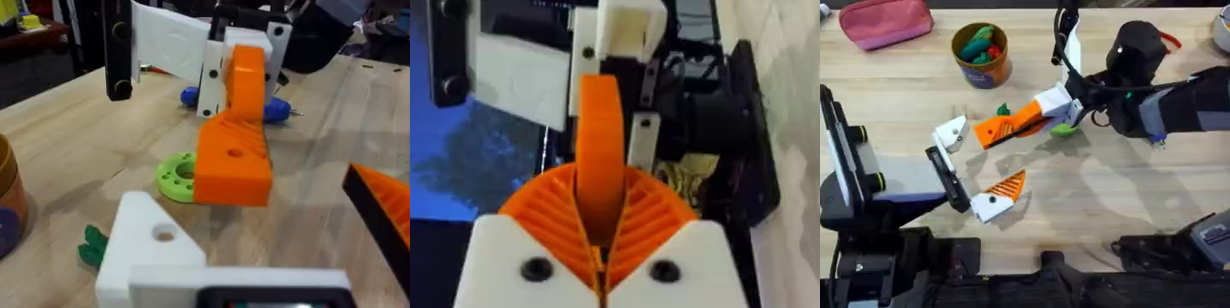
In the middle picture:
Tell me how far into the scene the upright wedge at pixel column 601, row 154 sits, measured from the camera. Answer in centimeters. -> 15.3 cm
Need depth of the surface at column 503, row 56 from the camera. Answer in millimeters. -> 334 mm
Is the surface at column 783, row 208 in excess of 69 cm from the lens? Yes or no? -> no
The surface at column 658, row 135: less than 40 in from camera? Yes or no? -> yes
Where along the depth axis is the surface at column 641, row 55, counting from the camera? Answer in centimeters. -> 26.6 cm
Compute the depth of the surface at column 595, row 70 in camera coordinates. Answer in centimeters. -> 29.3 cm
